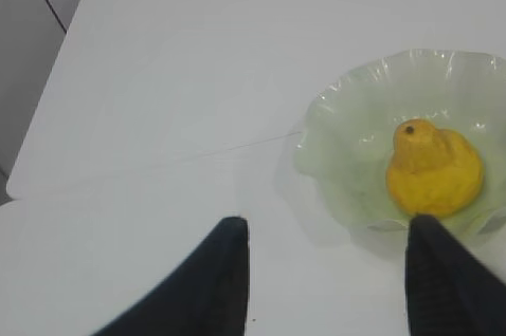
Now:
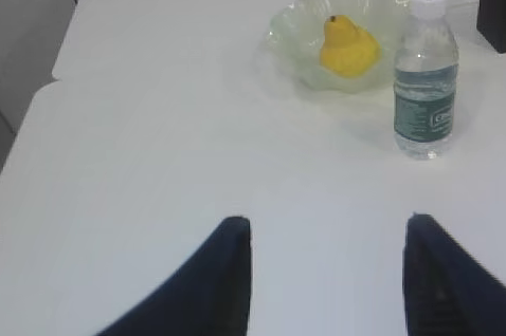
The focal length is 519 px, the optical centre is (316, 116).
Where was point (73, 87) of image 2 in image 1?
[30, 212]
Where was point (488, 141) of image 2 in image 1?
out of view
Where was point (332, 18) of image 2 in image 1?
[408, 129]
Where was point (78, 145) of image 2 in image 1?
[22, 333]
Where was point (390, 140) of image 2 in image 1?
out of view
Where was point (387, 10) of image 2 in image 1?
[483, 84]
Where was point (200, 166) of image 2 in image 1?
out of view
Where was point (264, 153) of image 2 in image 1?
out of view
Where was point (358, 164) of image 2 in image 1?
out of view
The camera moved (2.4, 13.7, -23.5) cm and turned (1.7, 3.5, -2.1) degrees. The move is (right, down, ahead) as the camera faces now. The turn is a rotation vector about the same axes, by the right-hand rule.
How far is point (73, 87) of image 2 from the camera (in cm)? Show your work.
Same point in image 1: (30, 212)
Lens distortion: small
With the camera's turn undone = (30, 212) rotated by (-1.7, -3.5, 2.1) degrees = (-18, 220)
Disparity in y = 220 − 87 = 133 px
Pixels from centre = 220 − 116 = 104 px
Depth = (focal length × move down − pixels from centre × move ahead) / disparity = (519 × 13.7 − 104 × (-23.5)) / 133 = (7110.3 − (-2444)) / 133 = 9554.3 / 133 = 71.8 cm
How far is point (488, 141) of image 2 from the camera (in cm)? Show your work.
Same point in image 1: out of view, so can't triangulate
Depth ≈ 55.1 cm
